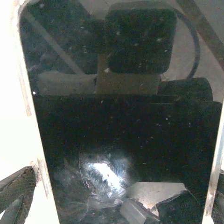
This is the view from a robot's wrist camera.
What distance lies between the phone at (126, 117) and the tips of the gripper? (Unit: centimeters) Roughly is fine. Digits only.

3

